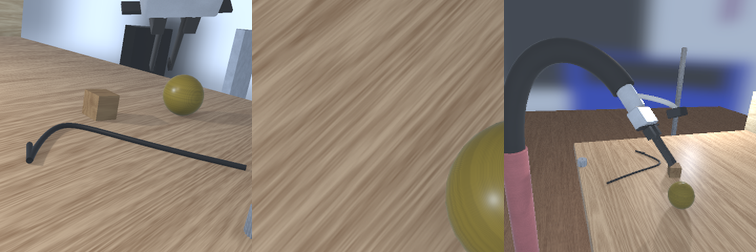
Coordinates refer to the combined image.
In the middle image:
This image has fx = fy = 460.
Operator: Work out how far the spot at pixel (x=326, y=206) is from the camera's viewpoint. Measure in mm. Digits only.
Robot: 210
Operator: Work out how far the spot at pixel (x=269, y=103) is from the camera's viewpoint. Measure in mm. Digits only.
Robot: 230
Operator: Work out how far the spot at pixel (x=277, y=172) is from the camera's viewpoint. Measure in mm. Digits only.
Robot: 214
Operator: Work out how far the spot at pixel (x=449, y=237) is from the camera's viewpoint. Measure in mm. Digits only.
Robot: 211
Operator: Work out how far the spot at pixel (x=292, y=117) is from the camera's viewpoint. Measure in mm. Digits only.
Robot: 229
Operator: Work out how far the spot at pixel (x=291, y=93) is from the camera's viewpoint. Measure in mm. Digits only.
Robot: 235
